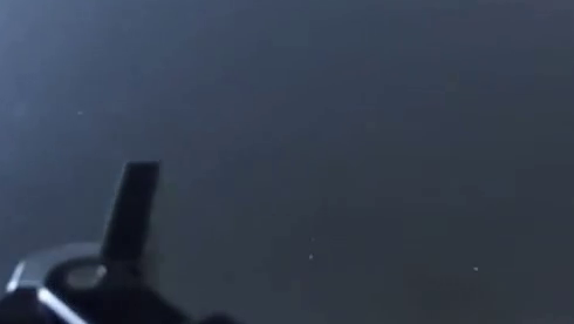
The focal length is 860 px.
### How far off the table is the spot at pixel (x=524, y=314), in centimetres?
0.0

